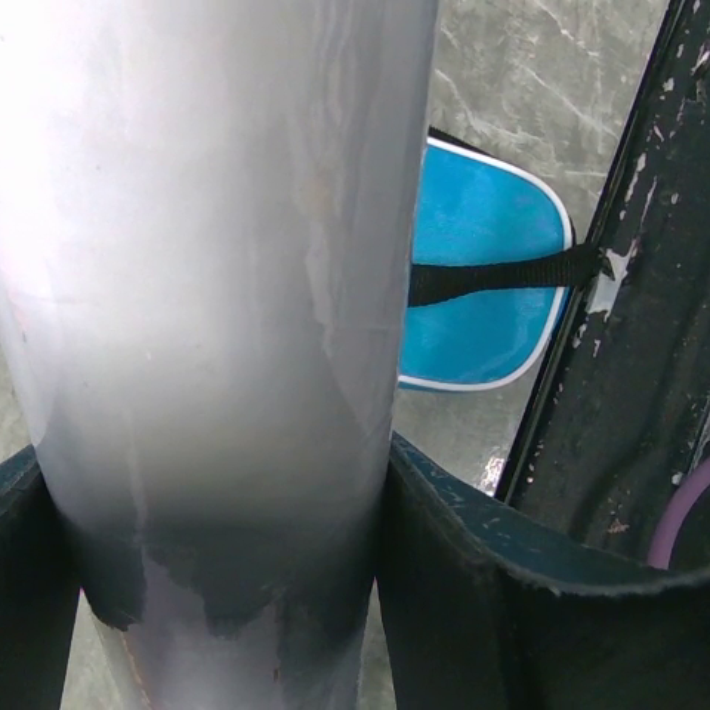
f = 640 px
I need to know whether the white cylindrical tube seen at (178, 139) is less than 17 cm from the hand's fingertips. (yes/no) yes
